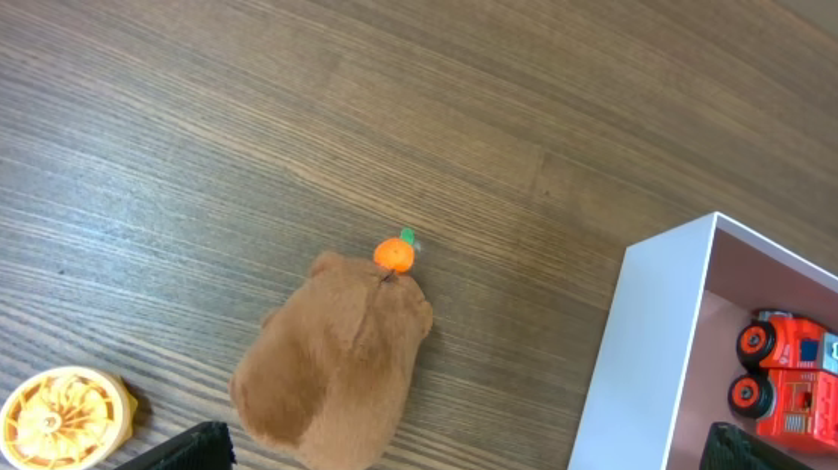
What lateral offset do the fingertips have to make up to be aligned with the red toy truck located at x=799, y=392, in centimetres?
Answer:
Probably 22.8 cm right.
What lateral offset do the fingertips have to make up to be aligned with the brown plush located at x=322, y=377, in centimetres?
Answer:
Probably 6.5 cm left.
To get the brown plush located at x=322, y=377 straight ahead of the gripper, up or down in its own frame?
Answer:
Shift down.
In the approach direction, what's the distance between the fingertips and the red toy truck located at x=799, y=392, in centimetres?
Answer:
It's 19.6 cm.
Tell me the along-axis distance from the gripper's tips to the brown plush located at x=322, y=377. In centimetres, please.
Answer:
Close to 10.5 cm.
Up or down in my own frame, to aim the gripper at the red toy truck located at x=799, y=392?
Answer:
The gripper should go down.
